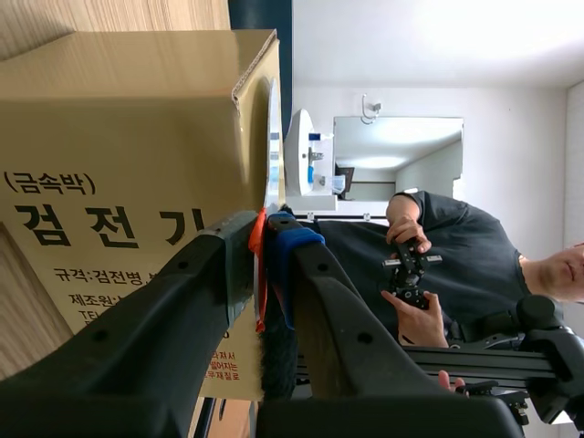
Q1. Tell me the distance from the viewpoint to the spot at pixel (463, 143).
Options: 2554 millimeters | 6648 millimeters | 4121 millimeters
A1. 2554 millimeters

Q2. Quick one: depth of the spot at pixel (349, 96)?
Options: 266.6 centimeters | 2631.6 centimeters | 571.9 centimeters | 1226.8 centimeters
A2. 266.6 centimeters

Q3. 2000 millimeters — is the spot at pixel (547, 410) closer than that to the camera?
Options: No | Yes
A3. Yes

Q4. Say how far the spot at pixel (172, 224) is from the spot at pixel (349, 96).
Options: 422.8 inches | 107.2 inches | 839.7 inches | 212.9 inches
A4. 107.2 inches

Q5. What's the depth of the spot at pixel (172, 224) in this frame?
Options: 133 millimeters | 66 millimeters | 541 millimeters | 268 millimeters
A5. 133 millimeters

